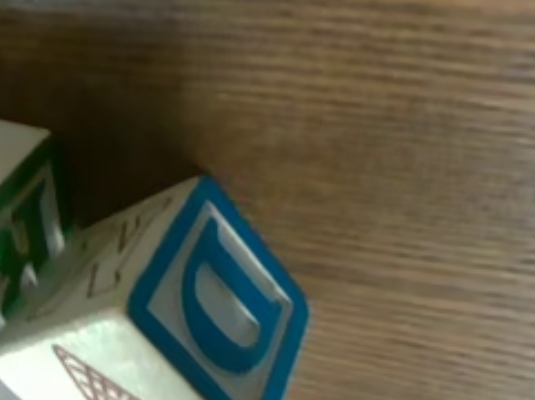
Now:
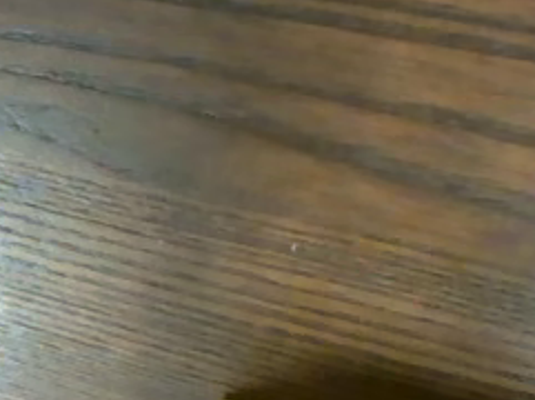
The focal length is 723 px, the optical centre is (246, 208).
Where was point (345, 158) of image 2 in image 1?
out of view
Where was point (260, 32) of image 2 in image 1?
out of view
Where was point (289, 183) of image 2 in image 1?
out of view
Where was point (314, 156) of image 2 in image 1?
out of view
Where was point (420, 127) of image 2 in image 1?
out of view
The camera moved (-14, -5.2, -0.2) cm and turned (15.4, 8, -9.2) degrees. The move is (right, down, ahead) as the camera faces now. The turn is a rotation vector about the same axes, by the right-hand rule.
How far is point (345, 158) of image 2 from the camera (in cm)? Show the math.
Same point in image 1: out of view, so can't triangulate
Depth ≈ 10.6 cm
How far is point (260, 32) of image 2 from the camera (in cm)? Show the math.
Same point in image 1: out of view, so can't triangulate
Depth ≈ 10.4 cm
